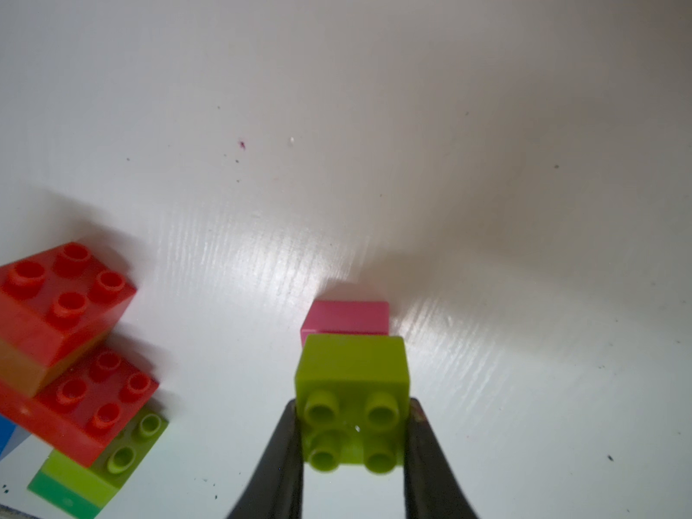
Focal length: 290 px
Which sits closer to the camera, the spot at (382, 89) or the spot at (649, 411), in this frame? Format: JSON
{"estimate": "spot at (382, 89)"}

Need to know the nearer one: the spot at (551, 362) or the spot at (606, 68). Format: JSON
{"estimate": "spot at (606, 68)"}

Need the farther of the spot at (665, 453) and the spot at (410, 208) from the camera. Format: JSON
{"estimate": "spot at (665, 453)"}

Estimate the camera's range to the spot at (73, 239). [cm] Format: JSON
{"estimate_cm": 11.8}

I'd like to know the distance between the spot at (665, 453) and the spot at (73, 239). [cm] Format: JSON
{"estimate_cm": 26.7}

